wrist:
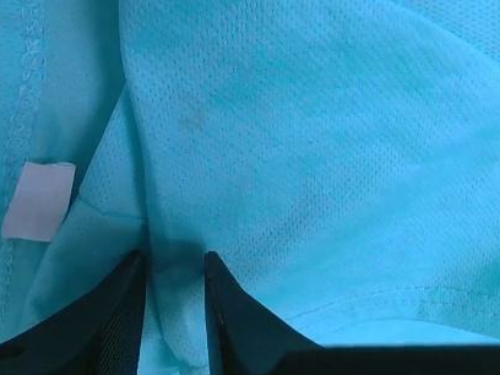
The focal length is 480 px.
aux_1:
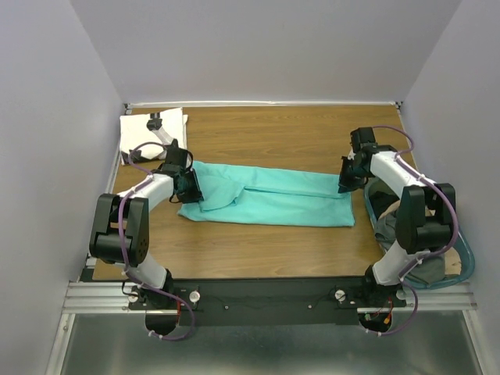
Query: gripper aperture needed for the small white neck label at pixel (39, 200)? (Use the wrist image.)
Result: 14 mm
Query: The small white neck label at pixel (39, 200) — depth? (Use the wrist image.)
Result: 126 mm
